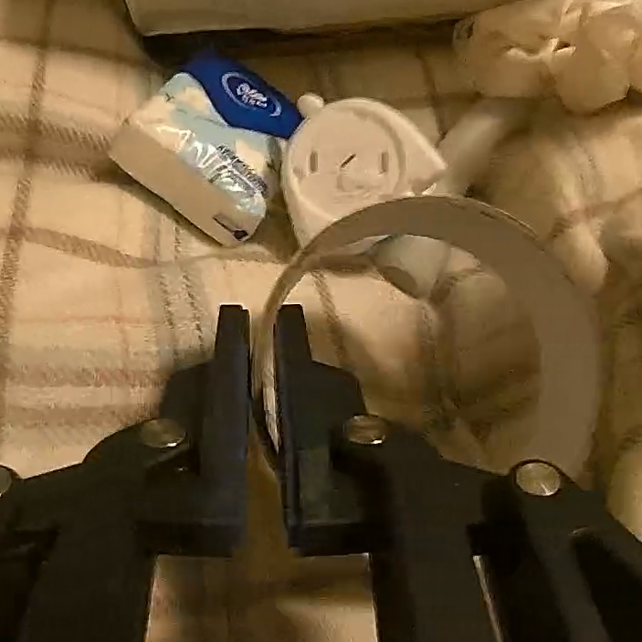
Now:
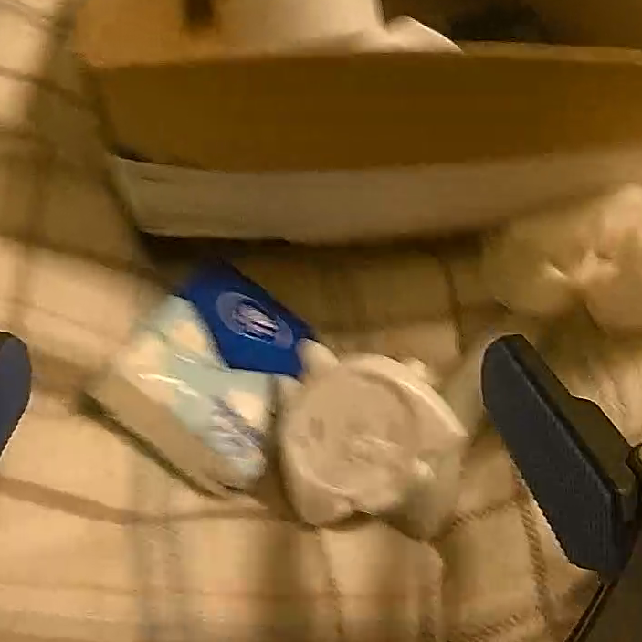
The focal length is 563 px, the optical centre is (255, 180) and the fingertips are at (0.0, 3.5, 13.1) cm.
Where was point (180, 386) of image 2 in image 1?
[187, 136]
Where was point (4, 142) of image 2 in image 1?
out of view
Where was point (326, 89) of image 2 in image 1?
out of view
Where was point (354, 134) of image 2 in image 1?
out of view
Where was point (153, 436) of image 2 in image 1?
[165, 190]
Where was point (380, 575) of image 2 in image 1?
[382, 313]
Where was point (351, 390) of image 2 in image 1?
[343, 123]
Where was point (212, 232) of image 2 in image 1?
[206, 26]
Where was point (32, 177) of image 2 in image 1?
[38, 0]
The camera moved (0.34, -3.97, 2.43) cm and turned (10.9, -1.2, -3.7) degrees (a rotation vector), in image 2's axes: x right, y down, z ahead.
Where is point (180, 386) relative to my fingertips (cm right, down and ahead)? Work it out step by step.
Same point in image 1: (187, 136)
Lens distortion: too large to triangulate
Depth ≈ 15.0 cm
Right of the camera ≈ -2.1 cm
Down from the camera ≈ 5.8 cm
Offset = (right, down, depth) - fingertips = (-2.1, 5.8, 15.0) - (0.0, 3.5, 13.1) = (-2.1, 2.3, 1.9) cm
Between the fingers? no
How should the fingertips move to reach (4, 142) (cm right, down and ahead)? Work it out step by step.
Same point in image 1: out of view, so can't triangulate
Depth ≈ 22.0 cm
Right of the camera ≈ -10.6 cm
Down from the camera ≈ -1.6 cm
Offset = (right, down, depth) - fingertips = (-10.6, -1.6, 22.0) - (0.0, 3.5, 13.1) = (-10.6, -5.1, 8.9) cm
Between the fingers? no
